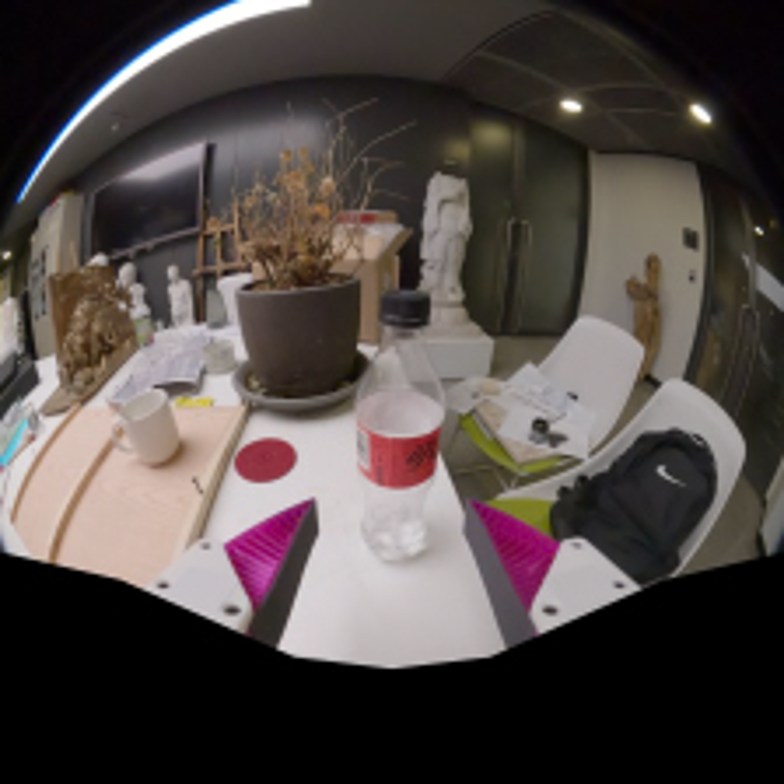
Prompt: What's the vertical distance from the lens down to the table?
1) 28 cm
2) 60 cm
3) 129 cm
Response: 1

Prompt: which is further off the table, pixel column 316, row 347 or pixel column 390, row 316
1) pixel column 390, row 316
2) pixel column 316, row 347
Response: 1

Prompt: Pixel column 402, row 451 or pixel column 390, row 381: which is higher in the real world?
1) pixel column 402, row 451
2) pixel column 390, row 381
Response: 2

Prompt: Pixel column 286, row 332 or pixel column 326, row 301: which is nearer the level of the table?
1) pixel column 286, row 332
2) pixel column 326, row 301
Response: 1

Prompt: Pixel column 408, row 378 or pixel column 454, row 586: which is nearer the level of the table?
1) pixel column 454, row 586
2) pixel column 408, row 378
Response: 1

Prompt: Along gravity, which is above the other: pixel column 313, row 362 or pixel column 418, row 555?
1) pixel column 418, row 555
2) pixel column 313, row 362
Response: 2

